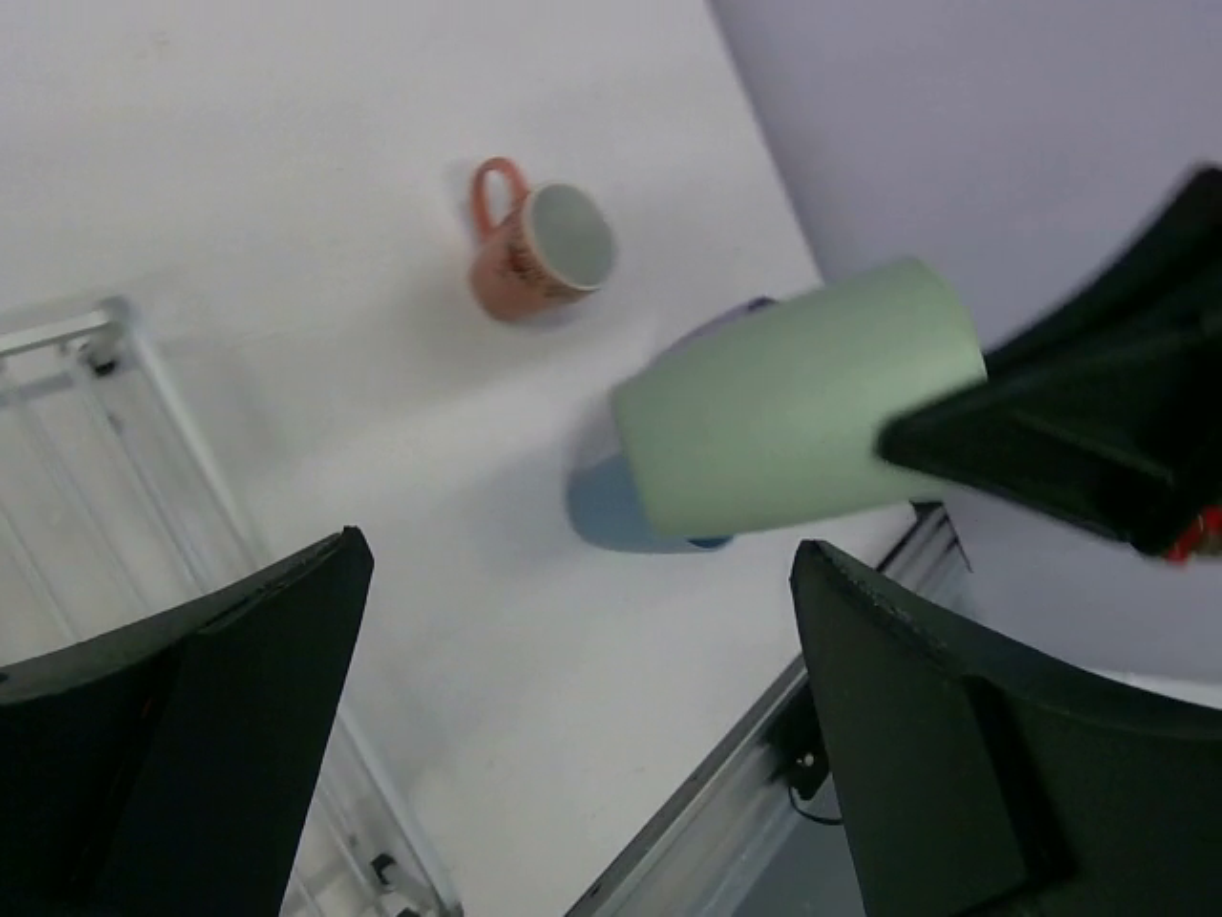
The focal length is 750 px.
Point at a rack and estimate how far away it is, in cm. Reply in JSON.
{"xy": [125, 524], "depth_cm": 34.9}
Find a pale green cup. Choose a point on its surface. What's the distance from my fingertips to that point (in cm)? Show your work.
Where the fingertips would meet: at (578, 552), depth ≈ 14.9 cm
Pale green cup: at (749, 428), depth ≈ 21.8 cm
Ahead = object depth − fingertip depth = 21.8 − 14.9 = 6.9 cm
Right of the fingertips ≈ 4.7 cm
Down from the fingertips ≈ -2.8 cm
Distance = √(ahead² + right² + down²) = √(6.9² + 4.7² + (-2.8)²) = 8.8 cm
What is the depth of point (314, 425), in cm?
41.3
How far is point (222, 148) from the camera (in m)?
0.408
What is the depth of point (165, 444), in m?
0.365
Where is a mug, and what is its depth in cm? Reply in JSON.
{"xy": [541, 258], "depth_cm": 42.3}
